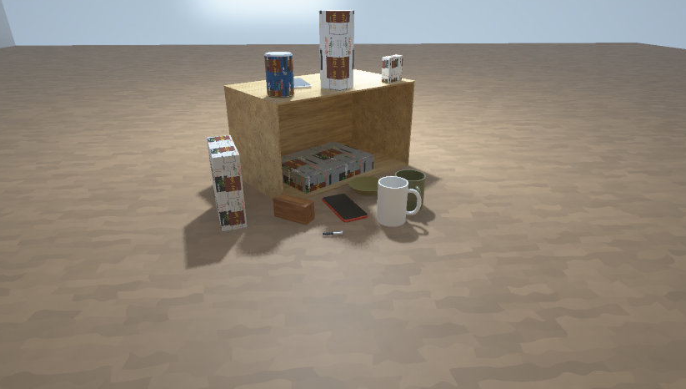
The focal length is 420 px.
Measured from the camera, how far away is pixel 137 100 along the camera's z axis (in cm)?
237.4

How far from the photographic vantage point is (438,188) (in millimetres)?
1291

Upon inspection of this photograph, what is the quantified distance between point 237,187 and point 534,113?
1715mm

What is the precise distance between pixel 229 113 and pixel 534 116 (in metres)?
1.541

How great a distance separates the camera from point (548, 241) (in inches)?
39.73

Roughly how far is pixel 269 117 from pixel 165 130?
0.954 meters

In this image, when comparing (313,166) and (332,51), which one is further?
(313,166)

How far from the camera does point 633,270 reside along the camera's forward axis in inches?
35.51

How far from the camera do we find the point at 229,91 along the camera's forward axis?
1.242m

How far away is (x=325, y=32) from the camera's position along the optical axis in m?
1.157

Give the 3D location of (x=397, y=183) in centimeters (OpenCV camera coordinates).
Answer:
(14.3, -3.0, 109.7)

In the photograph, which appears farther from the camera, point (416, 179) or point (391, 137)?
point (391, 137)

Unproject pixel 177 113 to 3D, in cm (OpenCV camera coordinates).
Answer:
(-83.3, -40.6, 210.5)

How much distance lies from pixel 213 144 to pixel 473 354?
0.756 metres

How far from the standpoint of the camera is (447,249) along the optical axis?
3.206 ft

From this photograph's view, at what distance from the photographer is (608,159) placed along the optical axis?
1526mm
